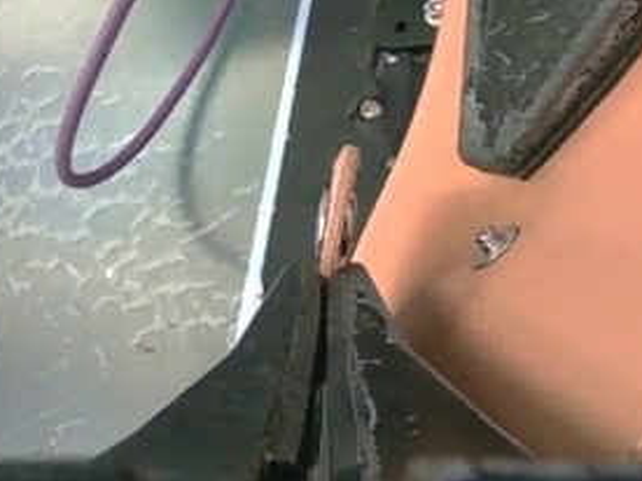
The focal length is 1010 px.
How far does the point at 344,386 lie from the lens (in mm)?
97

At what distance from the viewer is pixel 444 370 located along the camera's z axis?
0.153m

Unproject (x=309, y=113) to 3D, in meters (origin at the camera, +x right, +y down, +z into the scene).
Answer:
(-0.006, -0.061, 0.476)

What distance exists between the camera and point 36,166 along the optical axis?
559mm

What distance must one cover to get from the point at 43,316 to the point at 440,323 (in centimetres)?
39.7

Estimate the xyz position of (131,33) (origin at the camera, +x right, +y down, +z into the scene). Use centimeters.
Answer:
(-10.5, -11.5, 55.5)

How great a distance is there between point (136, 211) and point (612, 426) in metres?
0.408

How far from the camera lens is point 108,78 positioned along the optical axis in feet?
1.818

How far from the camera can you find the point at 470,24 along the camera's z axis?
0.162 meters

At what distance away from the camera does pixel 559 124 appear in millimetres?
149

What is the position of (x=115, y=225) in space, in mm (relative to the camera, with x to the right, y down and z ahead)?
(-104, -8, 516)

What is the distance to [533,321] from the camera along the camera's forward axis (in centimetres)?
14.4

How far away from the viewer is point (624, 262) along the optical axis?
13.8cm

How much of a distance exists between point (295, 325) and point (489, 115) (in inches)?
2.32

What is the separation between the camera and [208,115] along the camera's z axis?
0.509 meters

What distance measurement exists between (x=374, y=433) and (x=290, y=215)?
381 mm
